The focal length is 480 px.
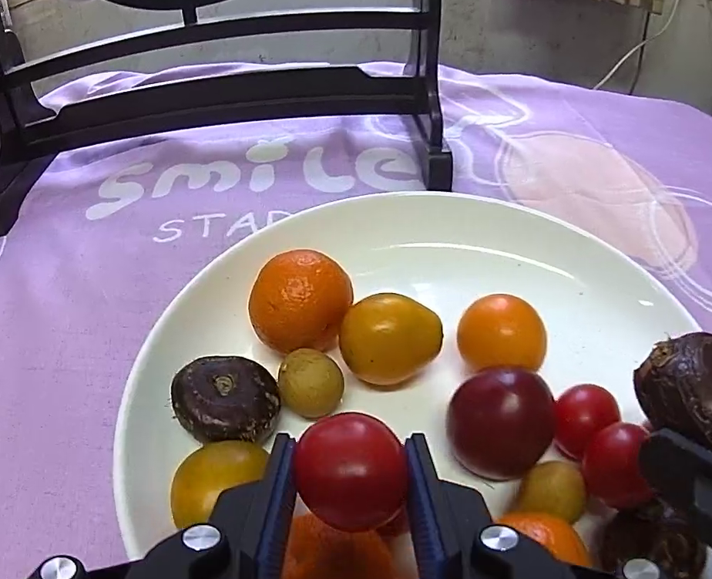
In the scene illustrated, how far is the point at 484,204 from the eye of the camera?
248 mm

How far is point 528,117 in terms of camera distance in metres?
0.388

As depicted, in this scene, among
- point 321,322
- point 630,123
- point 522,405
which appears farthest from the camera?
point 630,123

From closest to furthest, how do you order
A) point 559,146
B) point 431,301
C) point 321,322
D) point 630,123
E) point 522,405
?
point 522,405, point 321,322, point 431,301, point 559,146, point 630,123

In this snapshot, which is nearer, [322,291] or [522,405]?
[522,405]

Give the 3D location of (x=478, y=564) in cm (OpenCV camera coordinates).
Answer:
(2.2, 4.7, 7.0)

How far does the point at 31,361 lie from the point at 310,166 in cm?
21.8

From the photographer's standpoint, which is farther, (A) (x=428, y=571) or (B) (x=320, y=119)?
(B) (x=320, y=119)

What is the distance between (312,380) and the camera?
0.570 ft

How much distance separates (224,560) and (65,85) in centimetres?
56.2

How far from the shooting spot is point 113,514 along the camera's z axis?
0.501ft

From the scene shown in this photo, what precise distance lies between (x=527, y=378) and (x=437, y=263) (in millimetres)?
102

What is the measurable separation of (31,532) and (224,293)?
0.453ft

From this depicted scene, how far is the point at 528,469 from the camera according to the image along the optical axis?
0.152 m

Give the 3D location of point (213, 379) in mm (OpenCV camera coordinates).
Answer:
(-54, 34, 172)

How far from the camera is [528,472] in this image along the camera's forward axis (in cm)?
14.9

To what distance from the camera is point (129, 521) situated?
124 mm

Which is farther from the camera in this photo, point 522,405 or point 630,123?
point 630,123

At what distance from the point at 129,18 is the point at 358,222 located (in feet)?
2.864

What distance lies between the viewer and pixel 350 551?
0.117 m

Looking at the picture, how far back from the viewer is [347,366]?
204mm

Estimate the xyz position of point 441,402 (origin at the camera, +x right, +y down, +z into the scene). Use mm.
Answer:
(36, 46, 190)

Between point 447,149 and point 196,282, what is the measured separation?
200mm
